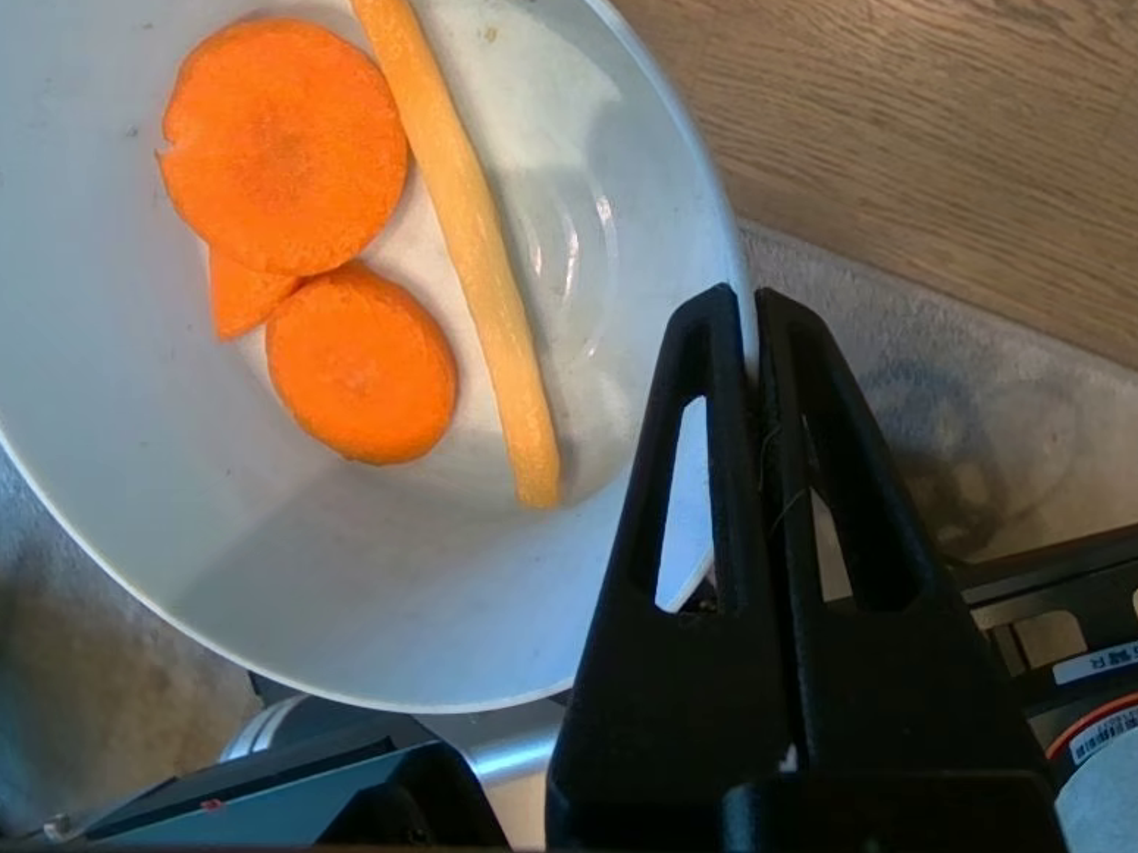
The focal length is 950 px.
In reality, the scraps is 40 mm wide.
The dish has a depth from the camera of 151 mm.
